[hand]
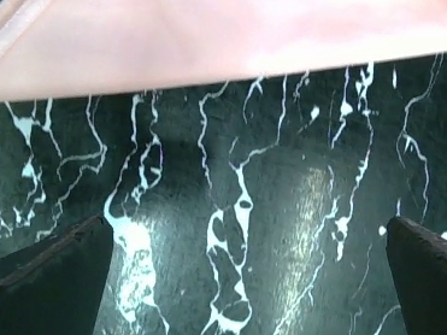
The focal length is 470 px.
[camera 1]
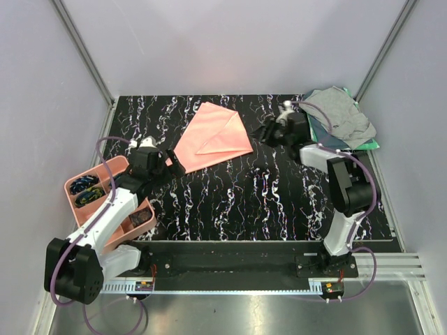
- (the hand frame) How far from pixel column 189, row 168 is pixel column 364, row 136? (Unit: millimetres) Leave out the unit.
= 110
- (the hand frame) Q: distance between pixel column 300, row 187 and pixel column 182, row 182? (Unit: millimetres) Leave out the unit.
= 70
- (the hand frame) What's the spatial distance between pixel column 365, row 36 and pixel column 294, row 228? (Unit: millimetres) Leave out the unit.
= 119
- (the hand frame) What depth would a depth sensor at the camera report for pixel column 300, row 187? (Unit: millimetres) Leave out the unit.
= 270
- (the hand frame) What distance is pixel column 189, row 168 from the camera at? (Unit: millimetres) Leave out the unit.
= 247
